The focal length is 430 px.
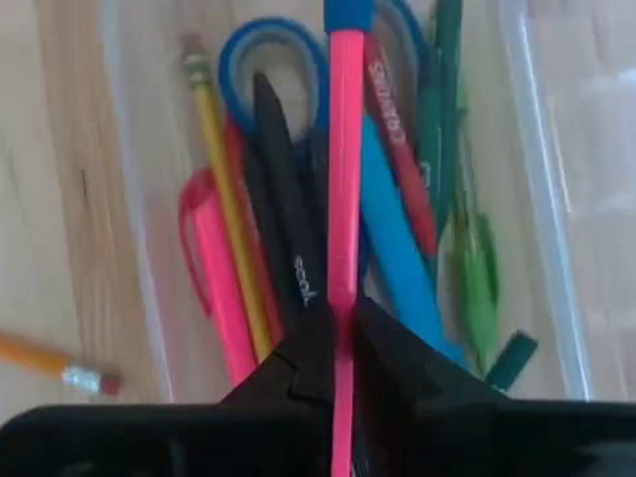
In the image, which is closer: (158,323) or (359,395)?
(359,395)

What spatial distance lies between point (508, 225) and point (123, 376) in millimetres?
160

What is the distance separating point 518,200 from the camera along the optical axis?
0.170 meters

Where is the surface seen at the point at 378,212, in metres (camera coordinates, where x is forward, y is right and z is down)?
(0.151, 0.021, -0.009)

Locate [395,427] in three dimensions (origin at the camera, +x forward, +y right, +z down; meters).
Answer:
(0.064, 0.011, 0.028)

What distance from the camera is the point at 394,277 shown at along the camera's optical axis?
151 mm

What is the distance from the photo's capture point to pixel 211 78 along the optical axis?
16.3 cm

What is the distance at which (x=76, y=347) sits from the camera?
0.162 meters

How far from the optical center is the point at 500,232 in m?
0.170

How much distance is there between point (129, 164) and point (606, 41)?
0.630 feet

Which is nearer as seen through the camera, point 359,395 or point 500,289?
point 359,395

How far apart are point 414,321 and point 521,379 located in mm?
54

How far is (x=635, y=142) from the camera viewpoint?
0.172 metres

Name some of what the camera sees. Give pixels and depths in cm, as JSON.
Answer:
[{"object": "blue scissors", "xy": [255, 37], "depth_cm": 16.3}, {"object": "pink highlighter", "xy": [217, 270], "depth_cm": 15.2}, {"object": "pink pen", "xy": [343, 199], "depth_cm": 9.5}, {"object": "blue pen", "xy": [402, 252], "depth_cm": 15.1}, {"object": "black pen", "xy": [298, 252], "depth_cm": 14.9}, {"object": "yellow pencil", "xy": [224, 199], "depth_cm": 15.4}]

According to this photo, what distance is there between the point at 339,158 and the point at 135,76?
0.114 m

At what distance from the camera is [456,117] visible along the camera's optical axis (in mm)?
160

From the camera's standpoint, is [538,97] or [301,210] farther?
[538,97]

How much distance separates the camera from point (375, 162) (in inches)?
5.90
